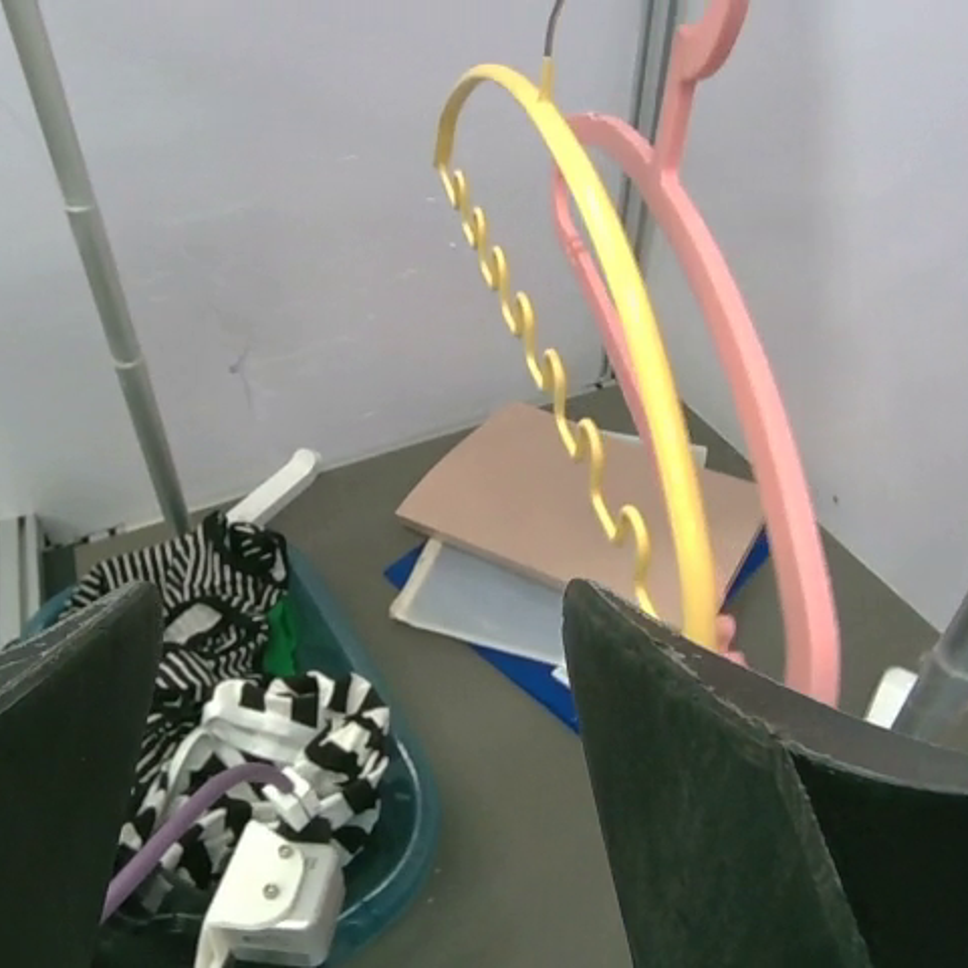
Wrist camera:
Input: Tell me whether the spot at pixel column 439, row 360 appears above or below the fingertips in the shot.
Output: Above.
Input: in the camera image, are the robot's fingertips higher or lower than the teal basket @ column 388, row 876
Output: Higher.
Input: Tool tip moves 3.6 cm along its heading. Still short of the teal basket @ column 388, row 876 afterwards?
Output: Yes.
